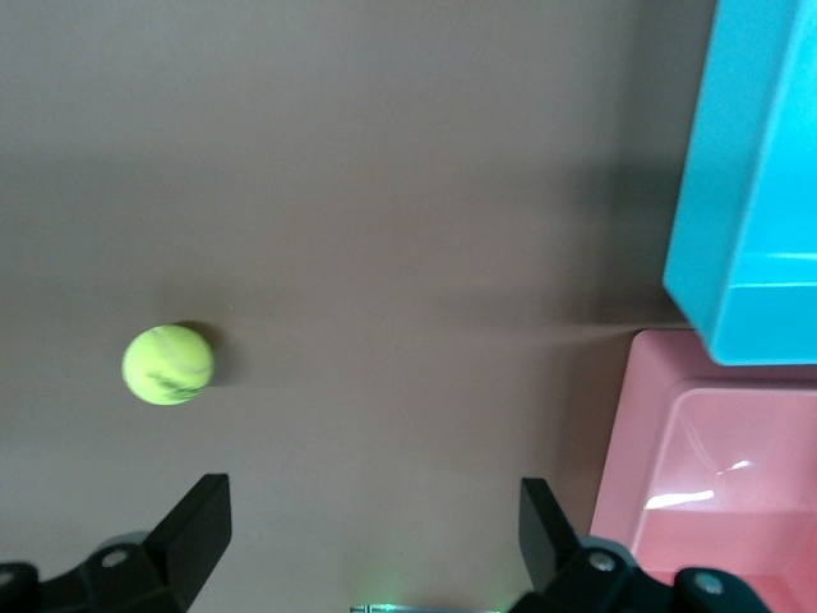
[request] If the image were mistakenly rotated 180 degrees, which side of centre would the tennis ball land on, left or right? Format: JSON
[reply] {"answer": "right"}
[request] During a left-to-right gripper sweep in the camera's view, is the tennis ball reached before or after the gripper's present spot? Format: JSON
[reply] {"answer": "before"}
